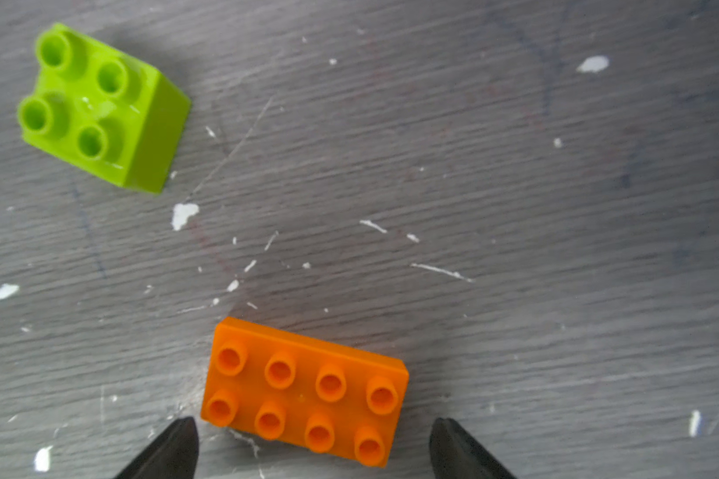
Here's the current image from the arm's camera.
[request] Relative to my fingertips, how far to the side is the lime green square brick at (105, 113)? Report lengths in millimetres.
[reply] 58 millimetres to the left
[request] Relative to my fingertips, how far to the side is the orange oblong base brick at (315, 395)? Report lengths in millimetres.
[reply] 3 millimetres to the left
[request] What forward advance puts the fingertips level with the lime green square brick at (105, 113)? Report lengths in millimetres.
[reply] ~23 millimetres
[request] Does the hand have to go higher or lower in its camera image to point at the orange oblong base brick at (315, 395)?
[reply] up
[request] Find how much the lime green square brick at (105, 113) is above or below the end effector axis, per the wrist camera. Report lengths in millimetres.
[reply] 86 millimetres up
